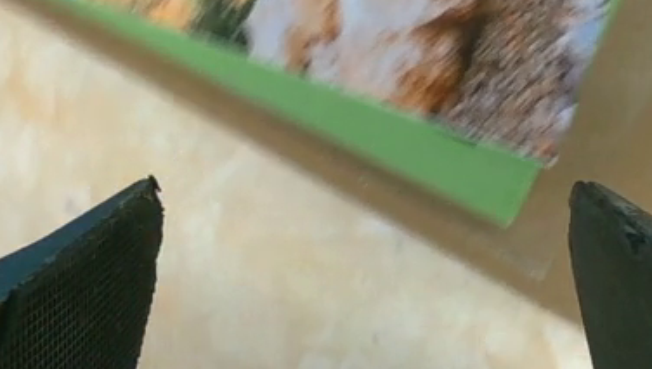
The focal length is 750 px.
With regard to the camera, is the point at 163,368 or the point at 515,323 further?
the point at 163,368

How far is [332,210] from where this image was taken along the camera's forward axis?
0.969ft

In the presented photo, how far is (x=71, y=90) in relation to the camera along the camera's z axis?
1.090 ft

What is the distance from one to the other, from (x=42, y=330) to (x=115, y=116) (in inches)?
9.40

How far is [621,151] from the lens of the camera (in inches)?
9.98

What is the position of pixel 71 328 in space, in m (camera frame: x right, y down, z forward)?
(-0.035, 0.020, 0.108)

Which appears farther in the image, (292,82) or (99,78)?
(99,78)

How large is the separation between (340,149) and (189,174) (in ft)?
0.222

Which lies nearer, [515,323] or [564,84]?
[564,84]

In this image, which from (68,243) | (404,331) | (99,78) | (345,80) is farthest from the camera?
(99,78)

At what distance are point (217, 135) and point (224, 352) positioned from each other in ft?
0.292

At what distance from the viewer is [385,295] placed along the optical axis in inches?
11.46

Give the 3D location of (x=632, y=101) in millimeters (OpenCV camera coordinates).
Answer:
(105, -28, 250)

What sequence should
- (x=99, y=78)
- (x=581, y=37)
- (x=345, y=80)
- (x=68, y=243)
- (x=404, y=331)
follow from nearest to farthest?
1. (x=68, y=243)
2. (x=581, y=37)
3. (x=345, y=80)
4. (x=404, y=331)
5. (x=99, y=78)

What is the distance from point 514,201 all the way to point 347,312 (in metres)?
0.088

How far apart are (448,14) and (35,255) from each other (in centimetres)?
17.1

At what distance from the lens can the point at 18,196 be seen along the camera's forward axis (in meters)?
0.347

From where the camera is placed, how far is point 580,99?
0.256 m

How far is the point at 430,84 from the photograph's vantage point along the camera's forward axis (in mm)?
247

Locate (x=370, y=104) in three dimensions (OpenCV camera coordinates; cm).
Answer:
(1.5, -2.8, 25.5)

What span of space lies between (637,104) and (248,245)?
0.158 m

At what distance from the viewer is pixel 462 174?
0.805 ft

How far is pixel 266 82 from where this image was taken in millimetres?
268
